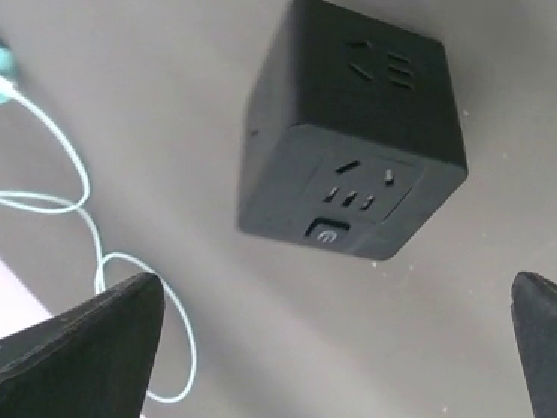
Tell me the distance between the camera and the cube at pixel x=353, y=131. Maybe 16.1 centimetres.
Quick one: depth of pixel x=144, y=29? I'd say 31.6 centimetres.
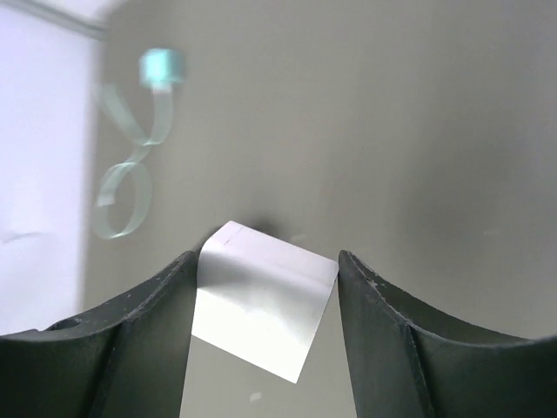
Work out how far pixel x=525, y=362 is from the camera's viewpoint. 4.3 centimetres from the camera.
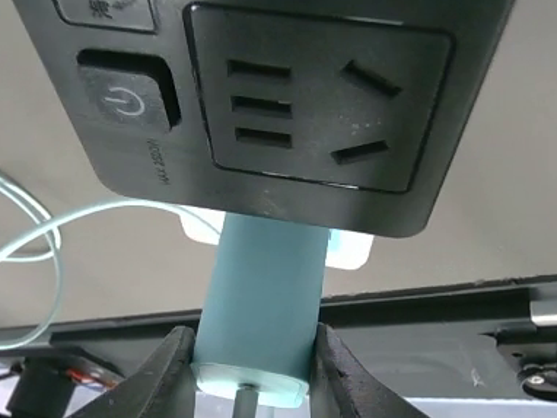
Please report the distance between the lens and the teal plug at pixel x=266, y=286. Somewhere near 12.9 centimetres.
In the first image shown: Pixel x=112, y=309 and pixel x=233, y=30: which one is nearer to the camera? Pixel x=112, y=309.
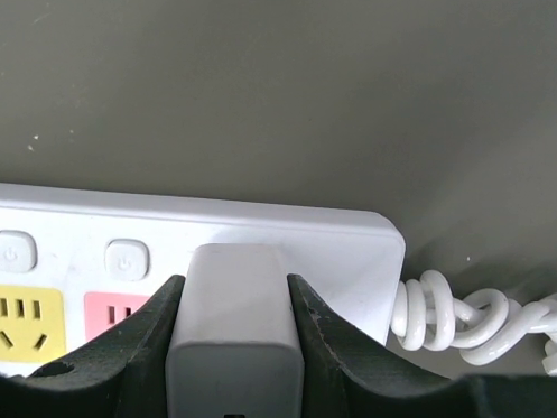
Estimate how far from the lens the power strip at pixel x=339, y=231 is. I'd estimate 16.5 centimetres.
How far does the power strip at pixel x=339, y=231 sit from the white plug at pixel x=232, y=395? Just about 8.3 centimetres.
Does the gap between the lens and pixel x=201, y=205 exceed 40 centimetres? Nope
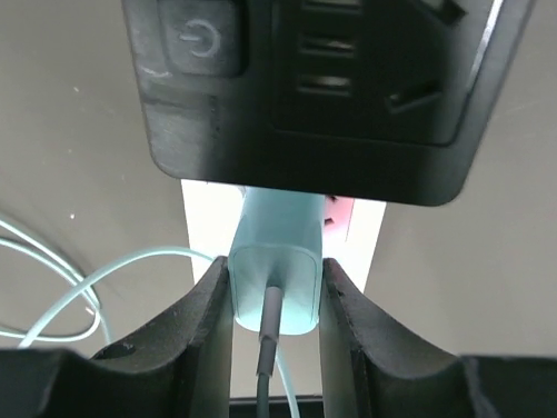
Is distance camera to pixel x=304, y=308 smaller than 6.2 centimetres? Nope
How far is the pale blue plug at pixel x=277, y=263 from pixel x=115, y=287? My estimate is 17.7 centimetres.
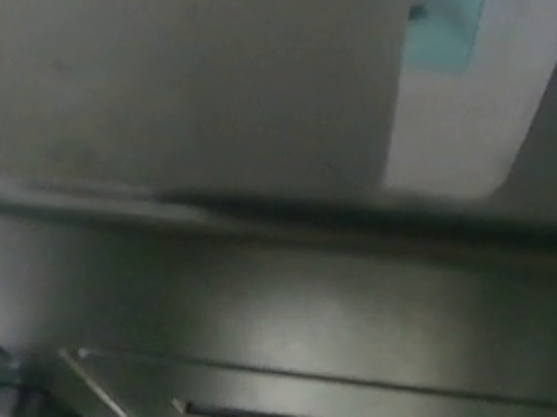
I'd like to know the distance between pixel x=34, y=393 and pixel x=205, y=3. Just about 3.8 centimetres.
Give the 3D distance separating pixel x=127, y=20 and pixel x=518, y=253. About 2.4 centimetres.
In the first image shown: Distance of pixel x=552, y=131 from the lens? 19.2 centimetres from the camera.
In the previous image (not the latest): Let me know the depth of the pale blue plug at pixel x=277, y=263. The depth is 12.6 centimetres.
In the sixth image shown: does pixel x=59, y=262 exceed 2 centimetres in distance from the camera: Yep
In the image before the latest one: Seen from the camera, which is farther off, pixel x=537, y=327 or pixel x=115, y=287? I think pixel x=115, y=287.
